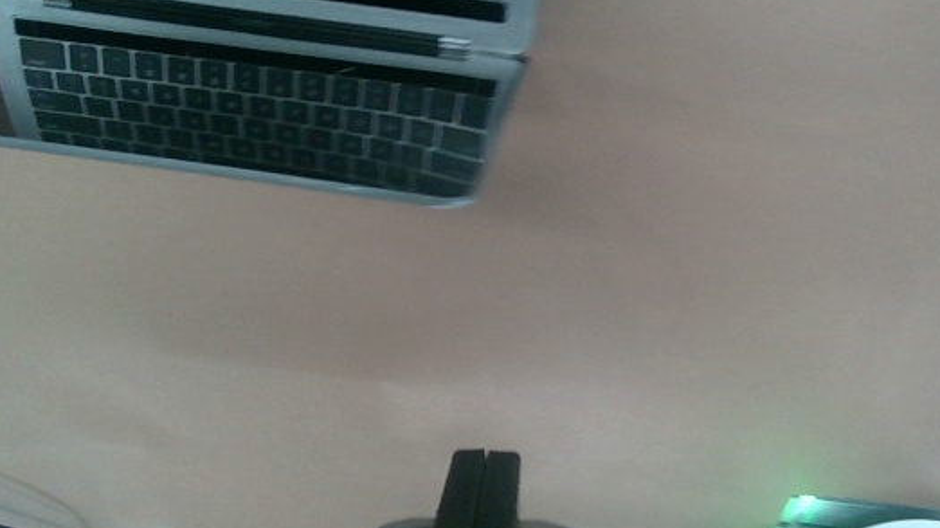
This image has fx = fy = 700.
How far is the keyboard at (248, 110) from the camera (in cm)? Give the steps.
Physical span ≈ 21.8 cm
Opposite edges: (25, 82), (484, 141)
Apparent span = √((484 - 25)² + (141 - 82)²) = 463 px
Depth = focal length · physical span / apparent span = 700 · 21.8 / 463 = 33.0 cm
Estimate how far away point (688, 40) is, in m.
0.370
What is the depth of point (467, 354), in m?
0.498
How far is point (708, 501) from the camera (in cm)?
56.4
